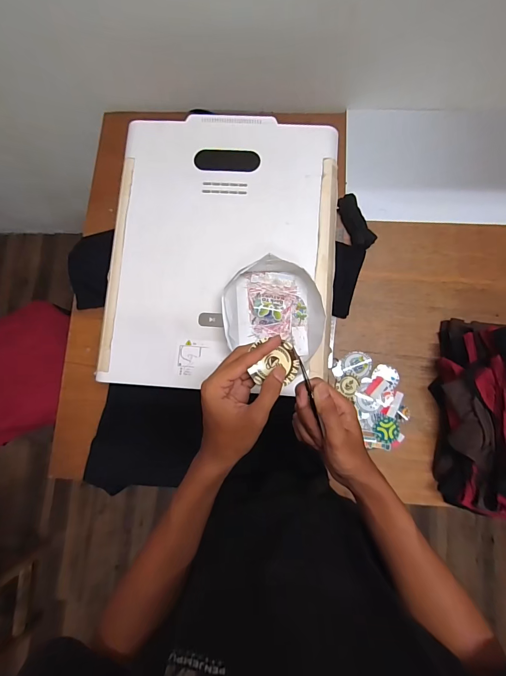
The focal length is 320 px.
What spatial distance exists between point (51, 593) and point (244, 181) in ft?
5.931

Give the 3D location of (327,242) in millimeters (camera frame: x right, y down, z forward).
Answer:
(132, -169, 578)

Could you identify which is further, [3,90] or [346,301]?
[3,90]

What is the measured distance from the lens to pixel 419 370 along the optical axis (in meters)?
0.699

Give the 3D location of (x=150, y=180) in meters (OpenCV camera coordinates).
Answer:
(-0.191, -0.295, 0.608)

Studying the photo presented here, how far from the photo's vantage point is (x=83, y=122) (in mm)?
1771

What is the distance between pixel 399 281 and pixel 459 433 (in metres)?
0.331

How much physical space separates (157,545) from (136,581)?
1.51 inches

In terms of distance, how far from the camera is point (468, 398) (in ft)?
1.965

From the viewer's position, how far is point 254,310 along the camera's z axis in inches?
21.60

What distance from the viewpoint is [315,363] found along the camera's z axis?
55.0 centimetres

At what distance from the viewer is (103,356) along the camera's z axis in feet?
1.888

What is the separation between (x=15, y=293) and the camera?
1653 millimetres

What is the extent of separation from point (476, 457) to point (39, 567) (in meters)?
1.672

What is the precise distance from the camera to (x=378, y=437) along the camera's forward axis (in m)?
0.683

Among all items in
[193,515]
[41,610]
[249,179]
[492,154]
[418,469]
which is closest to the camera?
[193,515]

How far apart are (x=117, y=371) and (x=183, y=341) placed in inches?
5.05

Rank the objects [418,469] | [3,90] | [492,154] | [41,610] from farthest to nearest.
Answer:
[3,90], [41,610], [492,154], [418,469]

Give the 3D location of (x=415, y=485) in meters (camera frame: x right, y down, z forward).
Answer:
(0.337, 0.304, 0.672)

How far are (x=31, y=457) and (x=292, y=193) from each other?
62.71 inches

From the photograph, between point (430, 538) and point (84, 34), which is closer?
point (430, 538)

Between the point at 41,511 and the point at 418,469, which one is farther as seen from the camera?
the point at 41,511

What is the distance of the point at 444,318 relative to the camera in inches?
28.00
